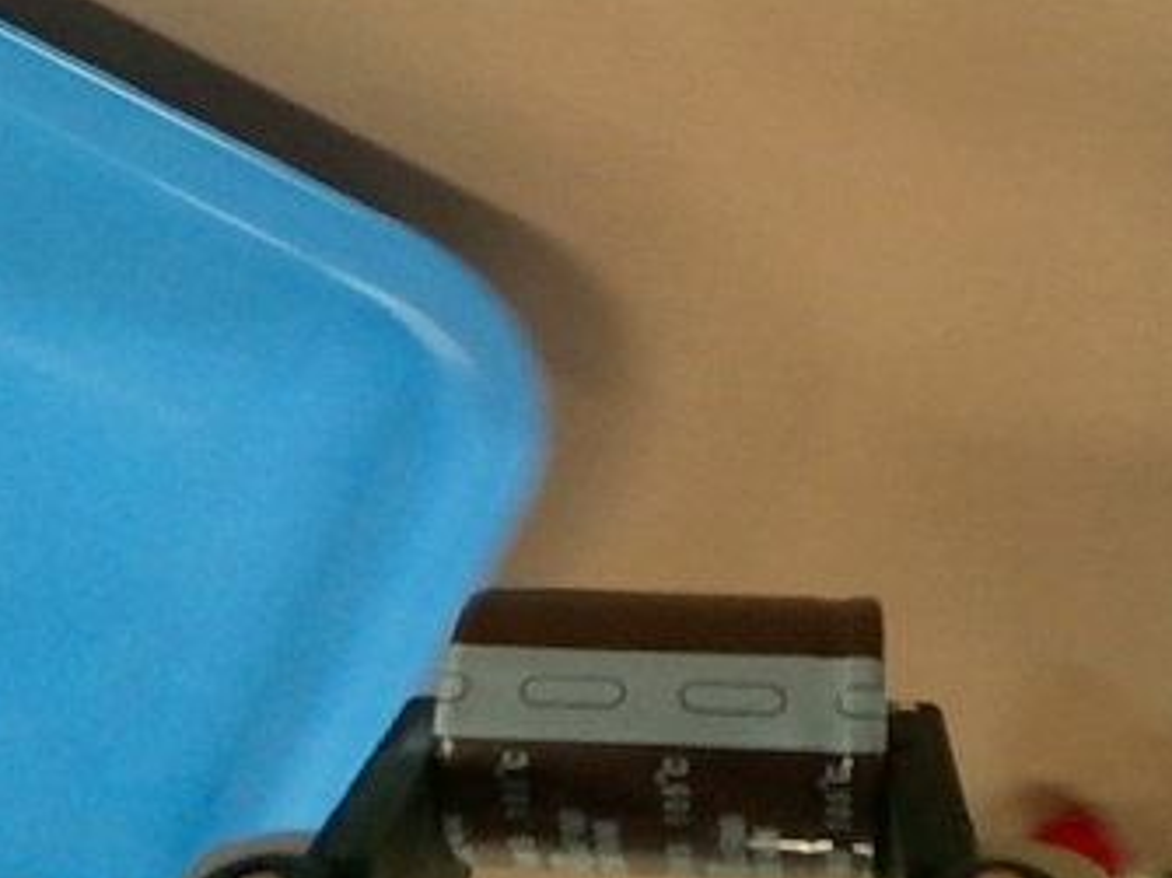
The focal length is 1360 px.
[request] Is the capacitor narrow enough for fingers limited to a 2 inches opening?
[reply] yes
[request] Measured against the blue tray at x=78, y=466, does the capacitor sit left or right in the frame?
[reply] right
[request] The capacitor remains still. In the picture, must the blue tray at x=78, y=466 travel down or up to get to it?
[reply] down
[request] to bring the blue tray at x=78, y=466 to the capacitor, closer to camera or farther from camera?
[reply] closer
